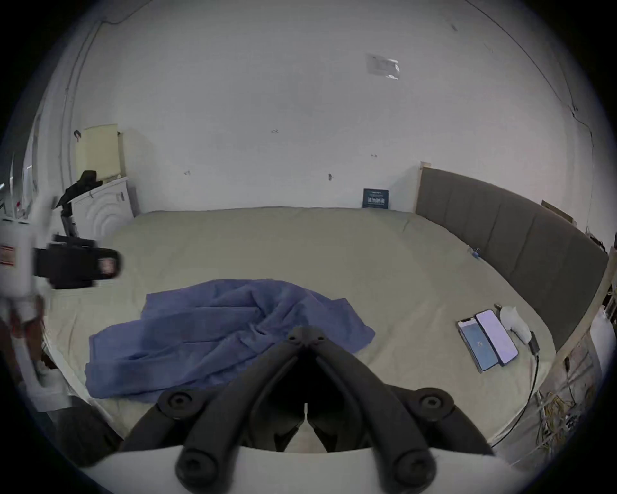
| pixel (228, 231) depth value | 73.1 centimeters |
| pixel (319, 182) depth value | 107.6 centimeters |
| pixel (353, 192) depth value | 110.6 centimeters |
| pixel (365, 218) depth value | 89.1 centimeters |
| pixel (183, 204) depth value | 111.6 centimeters |
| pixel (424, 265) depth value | 50.5 centimeters |
